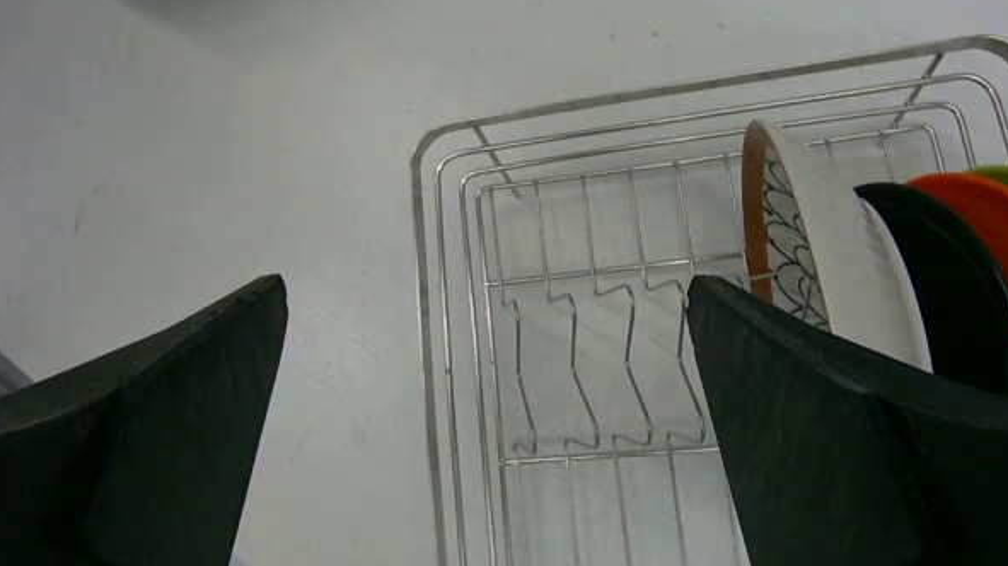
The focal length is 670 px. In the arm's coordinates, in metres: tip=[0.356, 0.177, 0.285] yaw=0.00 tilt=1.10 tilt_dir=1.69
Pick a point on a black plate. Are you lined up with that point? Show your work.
Black plate: at (971, 312)
Where the gripper would land if it went straight down: (590, 334)
Offset right in the picture ≈ 0.168 m
Offset up in the picture ≈ 0.002 m
Picture right, in the arm's axes = (cos(yaw), sin(yaw)) = (cos(0.00), sin(0.00)) = (1.000, 0.000)
Picture up, in the arm's axes = (-sin(yaw), cos(yaw)) = (0.000, 1.000)
Move = offset right × picture right + offset up × picture up = 0.168 × (1.000, 0.000) + 0.002 × (0.000, 1.000) = (0.168, 0.002) m
New position = tip + move = (0.356, 0.177) + (0.168, 0.002) = (0.524, 0.179) m
Distance to move = √(0.168² + 0.002²) = 0.168 m
Lined up (within 0.02 m)? 0.168 ≥ 0.02, so no
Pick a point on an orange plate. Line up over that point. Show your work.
Orange plate: at (998, 210)
Where the gripper would land if it went straight down: (590, 334)
Offset right in the picture ≈ 0.186 m
Offset up in the picture ≈ 0.045 m
Picture right, in the arm's axes = (cos(yaw), sin(yaw)) = (cos(0.00), sin(0.00)) = (1.000, 0.000)
Picture up, in the arm's axes = (-sin(yaw), cos(yaw)) = (0.000, 1.000)
Move = offset right × picture right + offset up × picture up = 0.186 × (1.000, 0.000) + 0.045 × (0.000, 1.000) = (0.186, 0.045) m
New position = tip + move = (0.356, 0.177) + (0.186, 0.045) = (0.542, 0.222) m
Distance to move = √(0.186² + 0.045²) = 0.191 m
Lined up before moving (within 0.02 m)? 0.191 ≥ 0.02, so no
